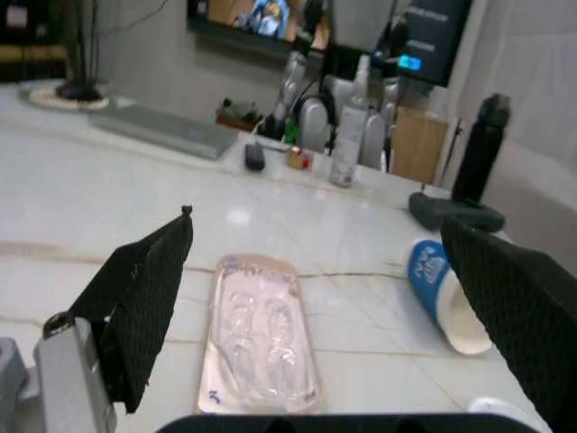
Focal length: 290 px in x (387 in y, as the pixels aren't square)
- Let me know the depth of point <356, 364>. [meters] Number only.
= 0.297
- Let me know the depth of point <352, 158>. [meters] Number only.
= 0.650
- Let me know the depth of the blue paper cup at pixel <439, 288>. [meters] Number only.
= 0.335
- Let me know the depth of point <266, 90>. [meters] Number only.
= 2.333
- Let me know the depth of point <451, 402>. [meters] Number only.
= 0.282
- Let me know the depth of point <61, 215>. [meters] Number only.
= 0.385
